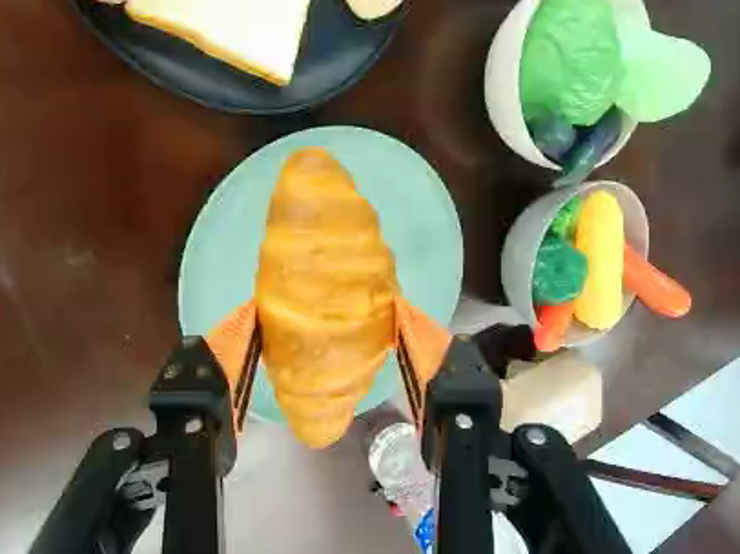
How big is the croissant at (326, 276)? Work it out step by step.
Physical span ≈ 12.2 cm
Endpoints: (326, 152), (326, 445)
Span in the image = 445 - 152 = 293 px
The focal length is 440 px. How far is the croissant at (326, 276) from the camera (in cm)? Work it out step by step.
Distance from the camera = focal length * physical span / span in the image = 440 * 12.2 / 293 = 18.3 cm
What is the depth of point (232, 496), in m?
0.391
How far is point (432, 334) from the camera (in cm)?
16.6
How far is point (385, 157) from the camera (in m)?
0.368
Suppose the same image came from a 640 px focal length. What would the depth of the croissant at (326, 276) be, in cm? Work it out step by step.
Distance from the camera = focal length * physical span / span in the image = 640 * 12.2 / 293 = 26.6 cm
